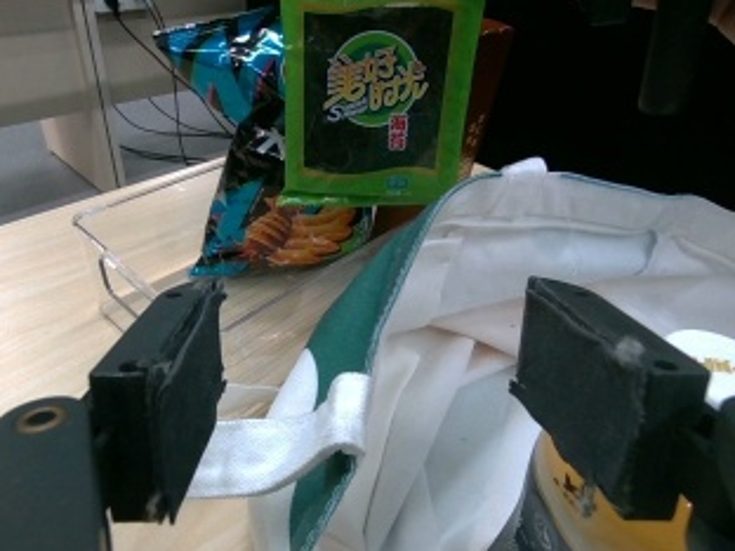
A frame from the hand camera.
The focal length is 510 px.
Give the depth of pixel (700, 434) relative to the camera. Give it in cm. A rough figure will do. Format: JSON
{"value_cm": 7}

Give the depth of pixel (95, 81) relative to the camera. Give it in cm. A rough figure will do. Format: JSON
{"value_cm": 146}

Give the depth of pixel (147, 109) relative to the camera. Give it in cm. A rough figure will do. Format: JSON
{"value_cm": 204}

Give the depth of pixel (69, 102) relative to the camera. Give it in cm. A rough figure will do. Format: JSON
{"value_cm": 144}

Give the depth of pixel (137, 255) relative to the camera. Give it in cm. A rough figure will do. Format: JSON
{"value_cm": 42}

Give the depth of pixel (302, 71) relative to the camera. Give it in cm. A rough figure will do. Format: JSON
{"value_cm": 29}

